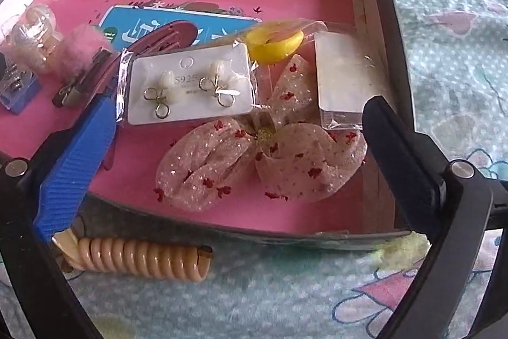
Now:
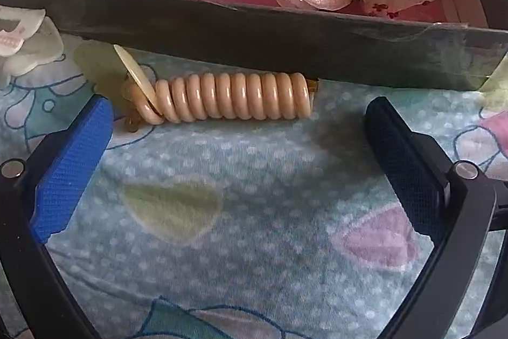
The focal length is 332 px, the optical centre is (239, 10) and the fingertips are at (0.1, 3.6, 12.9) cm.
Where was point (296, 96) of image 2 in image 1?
[187, 269]
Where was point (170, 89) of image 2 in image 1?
[90, 247]
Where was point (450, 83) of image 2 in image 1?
[344, 250]
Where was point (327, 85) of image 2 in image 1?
[222, 253]
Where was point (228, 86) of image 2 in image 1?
[132, 253]
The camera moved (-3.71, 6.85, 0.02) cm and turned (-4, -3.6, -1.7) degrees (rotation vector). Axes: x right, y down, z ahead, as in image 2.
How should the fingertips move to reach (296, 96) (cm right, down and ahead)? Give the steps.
Match in image 1: (187, 269)
Lens distortion: too large to triangulate
Estimated depth ≈ 11.2 cm
Right of the camera = (x - centre x) × depth / focal length = (296 - 239) × 11.2 / 332 = 1.9 cm
Down from the camera = (y - centre y) × depth / focal length = (96 - 10) × 11.2 / 332 = 2.9 cm
From the fingertips = (right, down, depth) - fingertips = (1.9, 2.9, 11.2) - (0.1, 3.6, 12.9) = (1.8, -0.7, -1.7) cm
If I closed now, would that point be between the fingertips? maybe
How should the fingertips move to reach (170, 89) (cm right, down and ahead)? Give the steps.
Match in image 1: (90, 247)
Lens distortion: too large to triangulate
Estimated depth ≈ 11.9 cm
Right of the camera = (x - centre x) × depth / focal length = (170 - 239) × 11.9 / 332 = -2.5 cm
Down from the camera = (y - centre y) × depth / focal length = (89 - 10) × 11.9 / 332 = 2.8 cm
From the fingertips = (right, down, depth) - fingertips = (-2.5, 2.8, 11.9) - (0.1, 3.6, 12.9) = (-2.6, -0.8, -1.0) cm
If I closed now, would that point be between the fingertips? maybe
